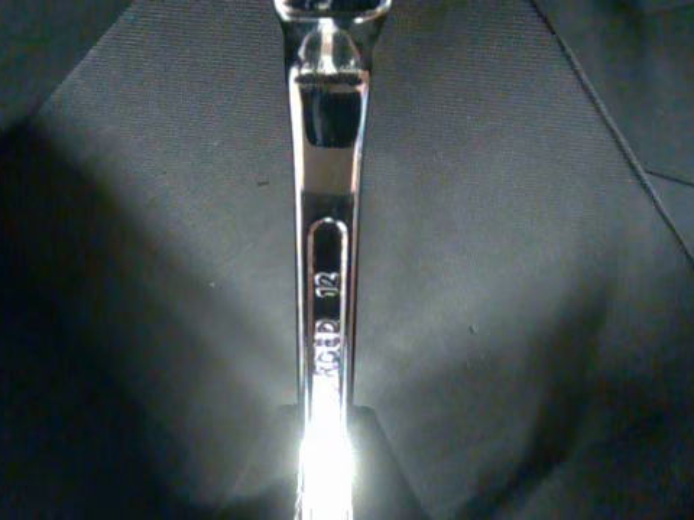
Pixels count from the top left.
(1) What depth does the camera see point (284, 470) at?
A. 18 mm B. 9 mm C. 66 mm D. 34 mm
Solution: C
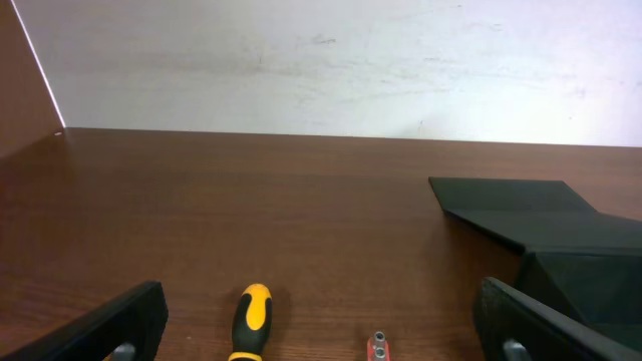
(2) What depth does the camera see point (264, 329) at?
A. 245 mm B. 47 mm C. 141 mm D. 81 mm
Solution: A
